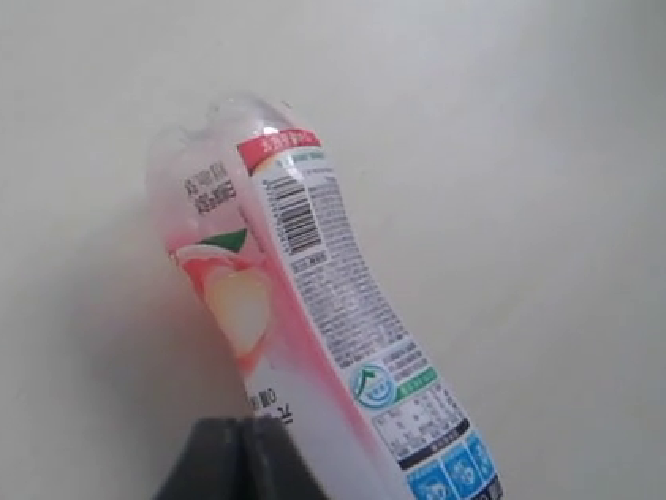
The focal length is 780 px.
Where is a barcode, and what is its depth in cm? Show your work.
Position in the image: (290, 196)
Opposite edges: (282, 177), (304, 250)
Apparent size = sqrt((304 - 282)^2 + (250 - 177)^2) = 76 px
True size: about 2.4 cm
Depth = focal length * true size / apparent size = 780 * 2.4 / 76 = 24.6 cm
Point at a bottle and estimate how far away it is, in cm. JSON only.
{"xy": [244, 192], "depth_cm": 24.3}
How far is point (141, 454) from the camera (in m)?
0.276
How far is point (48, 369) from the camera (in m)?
0.278
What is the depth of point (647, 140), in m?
0.363
